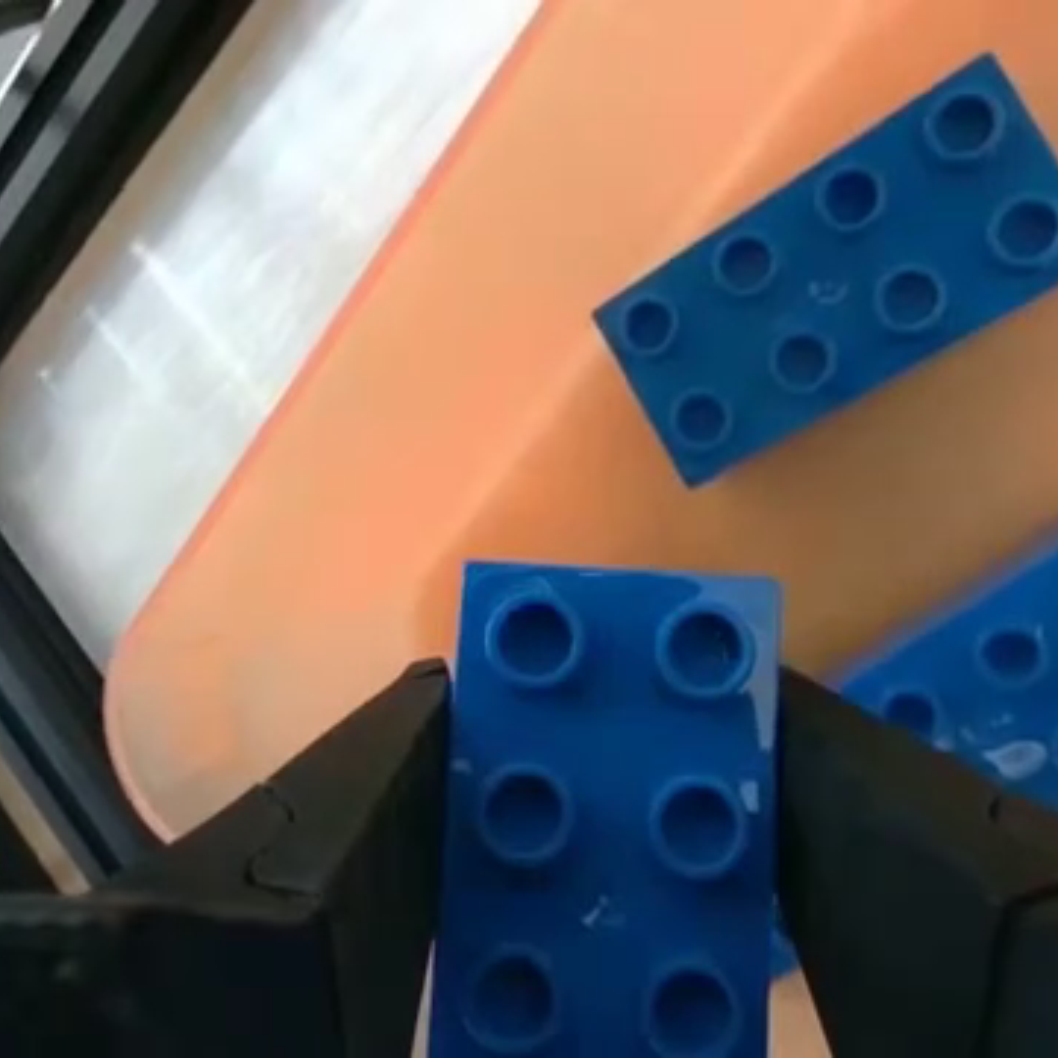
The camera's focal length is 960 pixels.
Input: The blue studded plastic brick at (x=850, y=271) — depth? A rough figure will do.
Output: Close to 0.13 m.
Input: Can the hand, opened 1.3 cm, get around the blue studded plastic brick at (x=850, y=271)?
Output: no
